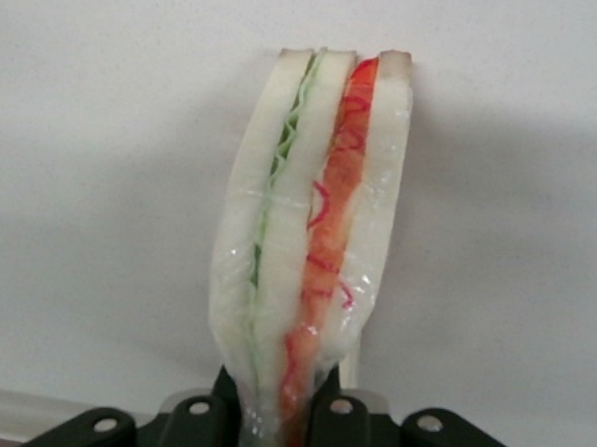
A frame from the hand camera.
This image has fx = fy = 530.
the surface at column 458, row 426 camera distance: 10.9 cm.
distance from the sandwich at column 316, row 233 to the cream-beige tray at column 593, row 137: 12.7 cm.
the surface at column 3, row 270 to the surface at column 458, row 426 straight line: 21.1 cm.
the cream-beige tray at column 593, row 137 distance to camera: 19.2 cm.
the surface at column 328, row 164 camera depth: 14.4 cm.
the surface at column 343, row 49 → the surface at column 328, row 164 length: 6.7 cm.
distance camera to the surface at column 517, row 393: 23.8 cm.
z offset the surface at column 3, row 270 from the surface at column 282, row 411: 11.8 cm.
